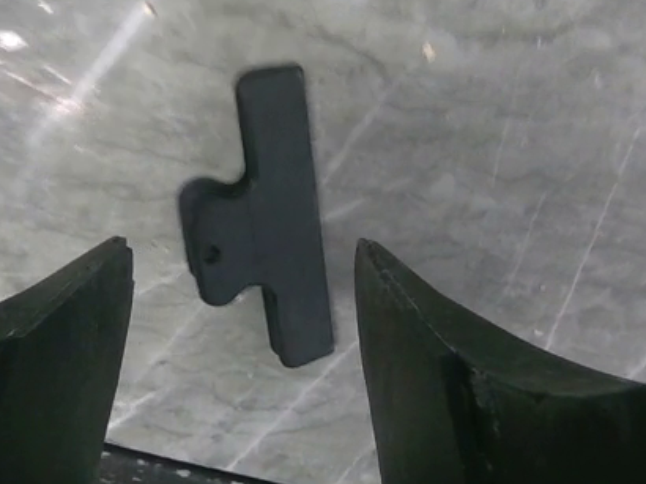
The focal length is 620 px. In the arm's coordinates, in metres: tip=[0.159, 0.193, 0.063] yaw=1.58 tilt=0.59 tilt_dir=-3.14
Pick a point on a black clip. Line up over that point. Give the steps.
Black clip: pixel (254, 229)
Where the gripper would land: (248, 193)
Offset right in the picture ~ 0.002 m
Offset up in the picture ~ -0.011 m
Picture right, in the arm's axes = (cos(yaw), sin(yaw)) = (cos(1.58), sin(1.58)) = (-0.009, 1.000)
Picture up, in the arm's axes = (-sin(yaw), cos(yaw)) = (-1.000, -0.009)
Move = offset right * picture right + offset up * picture up = 0.002 * (-0.009, 1.000) + (-0.011) * (-1.000, -0.009) = (0.011, 0.002) m
New position = tip + move = (0.159, 0.193) + (0.011, 0.002) = (0.170, 0.195) m
Distance to move = sqrt(0.011**2 + 0.002**2) = 0.011 m
Lined up before the move (within 0.02 m)? 0.011 < 0.02, so yes
